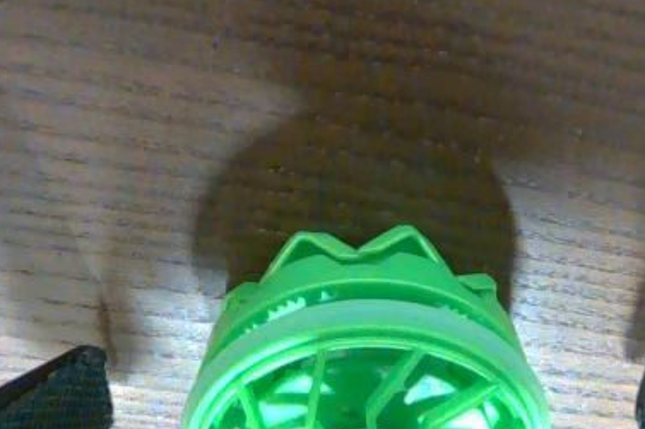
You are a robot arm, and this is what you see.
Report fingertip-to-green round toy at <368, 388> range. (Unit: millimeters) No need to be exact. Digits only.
27
